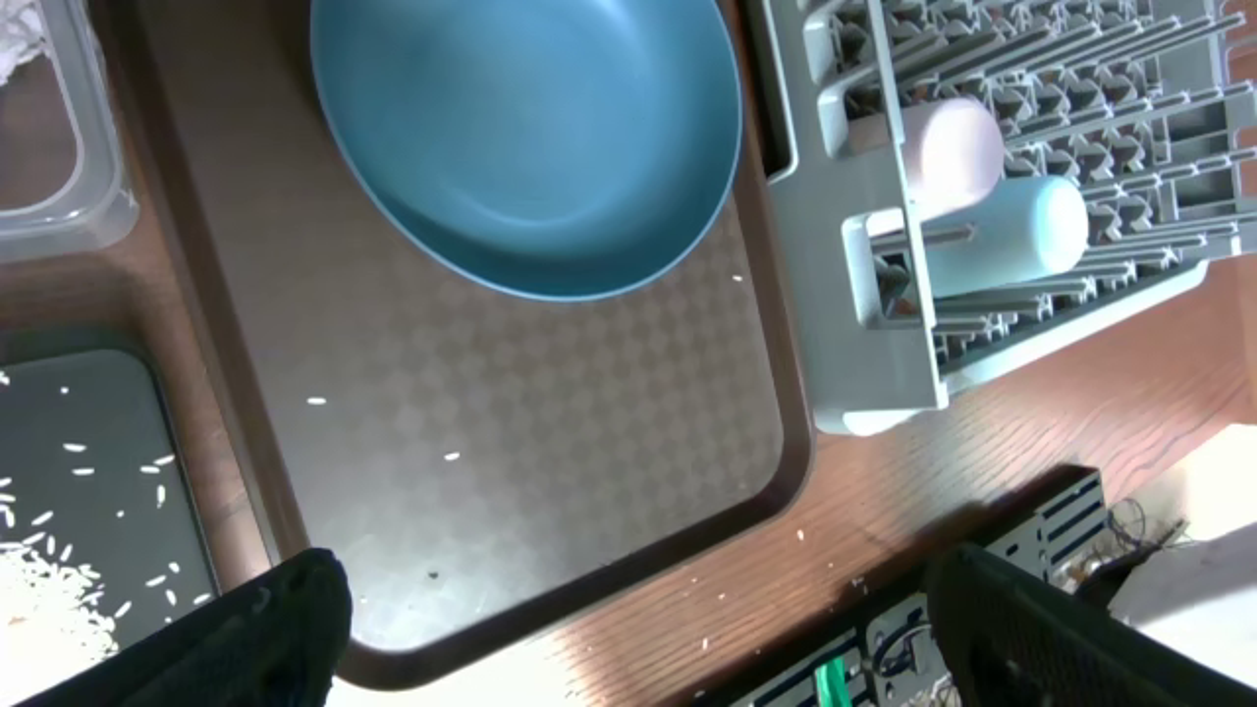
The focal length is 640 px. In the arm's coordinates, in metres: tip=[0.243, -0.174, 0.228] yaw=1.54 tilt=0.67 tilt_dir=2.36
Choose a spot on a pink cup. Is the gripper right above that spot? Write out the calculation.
Pink cup: pixel (951, 146)
Going straight down, the gripper lands at: (396, 429)
Gap right in the image ≈ 0.253 m
Gap up in the image ≈ 0.146 m
Image right, in the arm's axes = (cos(yaw), sin(yaw)) = (cos(1.54), sin(1.54)) = (0.031, 1.000)
Image up, in the arm's axes = (-sin(yaw), cos(yaw)) = (-1.000, 0.031)
Move = gap right * image right + gap up * image up = 0.253 * (0.031, 1.000) + 0.146 * (-1.000, 0.031) = (-0.138, 0.258) m
New position = tip + move = (0.243, -0.174) + (-0.138, 0.258) = (0.105, 0.084) m
Distance to move = sqrt((-0.138)^2 + 0.258^2) = 0.293 m
Lined up (within 0.02 m)? 0.293 >= 0.02, so no
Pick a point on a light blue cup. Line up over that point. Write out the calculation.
Light blue cup: pixel (1032, 222)
Going straight down, the gripper lands at: (396, 429)
Gap right in the image ≈ 0.316 m
Gap up in the image ≈ 0.113 m
Image right, in the arm's axes = (cos(yaw), sin(yaw)) = (cos(1.54), sin(1.54)) = (0.031, 1.000)
Image up, in the arm's axes = (-sin(yaw), cos(yaw)) = (-1.000, 0.031)
Move = gap right * image right + gap up * image up = 0.316 * (0.031, 1.000) + 0.113 * (-1.000, 0.031) = (-0.103, 0.320) m
New position = tip + move = (0.243, -0.174) + (-0.103, 0.320) = (0.140, 0.146) m
Distance to move = sqrt((-0.103)^2 + 0.320^2) = 0.336 m
Already lined up (within 0.02 m)? 0.336 >= 0.02, so no
